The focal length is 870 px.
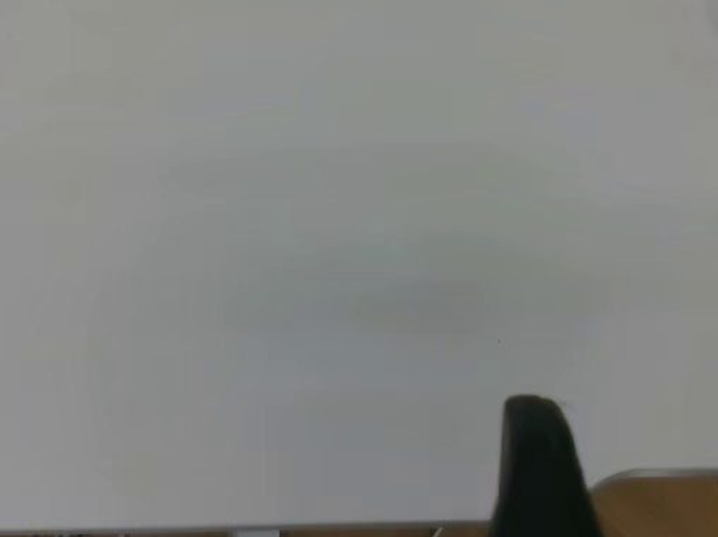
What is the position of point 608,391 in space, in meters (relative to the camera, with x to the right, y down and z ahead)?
(0.135, 0.067, 0.470)

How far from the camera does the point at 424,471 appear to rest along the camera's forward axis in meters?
0.458

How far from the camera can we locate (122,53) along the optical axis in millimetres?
579

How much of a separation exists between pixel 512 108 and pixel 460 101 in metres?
0.034

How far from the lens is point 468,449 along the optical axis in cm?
10.8

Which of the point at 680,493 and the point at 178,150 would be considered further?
the point at 680,493

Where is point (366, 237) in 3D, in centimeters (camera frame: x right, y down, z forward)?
(0.5, -1.9, 51.6)

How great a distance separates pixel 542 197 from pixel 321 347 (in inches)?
6.36

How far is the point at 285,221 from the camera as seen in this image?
1.713 feet

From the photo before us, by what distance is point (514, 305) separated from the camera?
1.619 feet

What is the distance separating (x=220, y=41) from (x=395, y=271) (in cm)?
20.3

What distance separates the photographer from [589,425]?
46.3 cm

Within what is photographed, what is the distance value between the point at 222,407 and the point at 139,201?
0.141 metres

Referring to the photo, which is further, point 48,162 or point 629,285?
point 48,162

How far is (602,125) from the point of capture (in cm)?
53.9

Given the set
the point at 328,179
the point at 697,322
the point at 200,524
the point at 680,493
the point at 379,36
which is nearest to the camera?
the point at 200,524

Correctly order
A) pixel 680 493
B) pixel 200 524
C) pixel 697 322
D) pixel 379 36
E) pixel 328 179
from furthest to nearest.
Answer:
pixel 680 493 > pixel 379 36 > pixel 328 179 > pixel 697 322 > pixel 200 524

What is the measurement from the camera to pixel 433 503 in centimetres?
45.0

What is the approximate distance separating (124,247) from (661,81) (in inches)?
13.77

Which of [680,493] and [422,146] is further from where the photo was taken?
[680,493]

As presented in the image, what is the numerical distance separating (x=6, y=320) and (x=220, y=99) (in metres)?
0.185

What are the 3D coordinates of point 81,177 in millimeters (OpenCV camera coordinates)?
(-169, -56, 541)

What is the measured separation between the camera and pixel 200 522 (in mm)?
454
